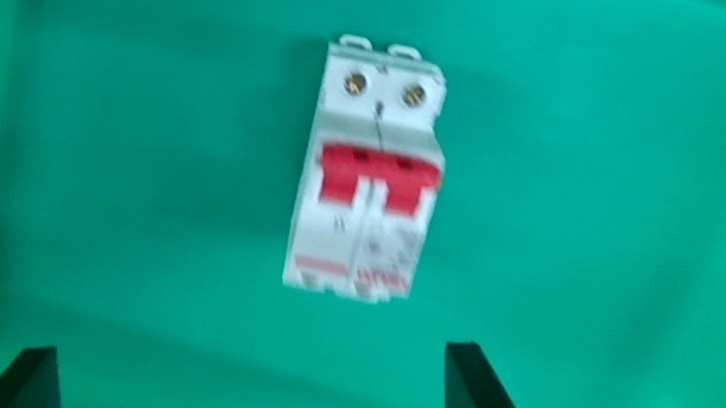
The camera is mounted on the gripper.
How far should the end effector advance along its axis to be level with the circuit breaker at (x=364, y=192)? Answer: I'd say 1.5 cm.
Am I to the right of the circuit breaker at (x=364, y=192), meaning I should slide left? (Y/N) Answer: N.
